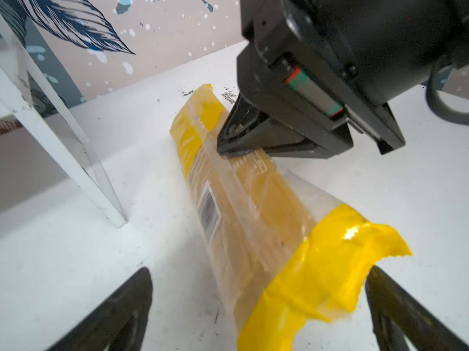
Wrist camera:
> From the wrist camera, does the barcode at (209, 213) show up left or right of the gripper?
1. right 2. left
2.
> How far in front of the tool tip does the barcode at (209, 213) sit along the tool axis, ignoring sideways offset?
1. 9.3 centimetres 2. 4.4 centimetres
2.
